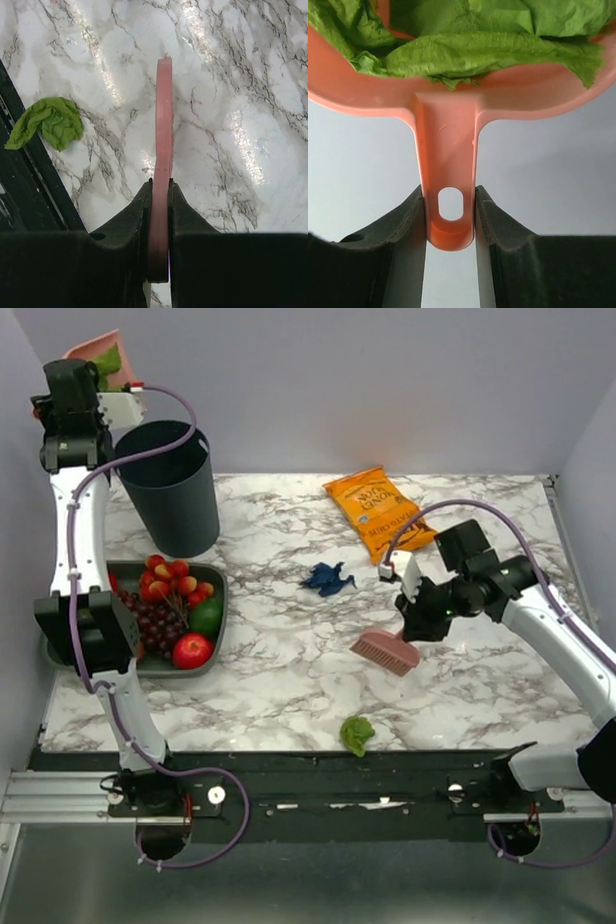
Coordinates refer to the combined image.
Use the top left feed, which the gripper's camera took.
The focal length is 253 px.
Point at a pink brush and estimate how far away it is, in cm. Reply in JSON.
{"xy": [164, 116], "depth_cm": 15.3}
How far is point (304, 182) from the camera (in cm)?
29.3
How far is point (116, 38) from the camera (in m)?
0.28
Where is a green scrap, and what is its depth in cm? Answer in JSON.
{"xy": [46, 122], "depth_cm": 29.0}
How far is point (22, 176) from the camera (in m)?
0.33
